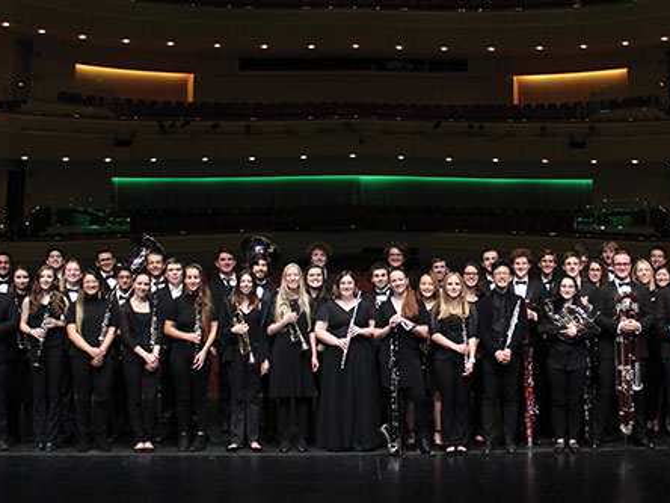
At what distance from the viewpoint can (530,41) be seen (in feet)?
74.7

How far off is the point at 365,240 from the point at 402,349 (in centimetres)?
1476

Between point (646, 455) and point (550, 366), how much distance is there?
40.4 inches

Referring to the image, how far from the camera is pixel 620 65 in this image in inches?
946

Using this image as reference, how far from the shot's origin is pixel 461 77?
25.6 metres

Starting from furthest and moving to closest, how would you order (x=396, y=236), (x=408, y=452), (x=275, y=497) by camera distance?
(x=396, y=236) > (x=408, y=452) > (x=275, y=497)

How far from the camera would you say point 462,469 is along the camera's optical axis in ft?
20.7

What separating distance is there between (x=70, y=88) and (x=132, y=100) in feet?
6.37

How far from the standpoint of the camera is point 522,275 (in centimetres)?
726

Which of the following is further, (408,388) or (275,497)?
(408,388)

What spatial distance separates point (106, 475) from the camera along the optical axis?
20.7 ft

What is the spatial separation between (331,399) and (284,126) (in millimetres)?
15757

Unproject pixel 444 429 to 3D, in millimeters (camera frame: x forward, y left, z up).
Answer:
(6850, -902, -1466)

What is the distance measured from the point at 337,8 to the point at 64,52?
7.74m

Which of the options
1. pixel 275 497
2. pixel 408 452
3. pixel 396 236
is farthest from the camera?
pixel 396 236

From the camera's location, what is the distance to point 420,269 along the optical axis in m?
19.6

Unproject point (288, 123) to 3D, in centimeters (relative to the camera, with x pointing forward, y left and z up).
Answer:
(2190, 119, 334)

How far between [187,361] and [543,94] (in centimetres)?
2088

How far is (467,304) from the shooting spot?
6.82 meters

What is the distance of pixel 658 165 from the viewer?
22737 millimetres

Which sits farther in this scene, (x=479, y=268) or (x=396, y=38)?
(x=396, y=38)

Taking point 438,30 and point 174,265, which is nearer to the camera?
point 174,265

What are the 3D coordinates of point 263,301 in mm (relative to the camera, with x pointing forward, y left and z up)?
(7180, 608, -425)
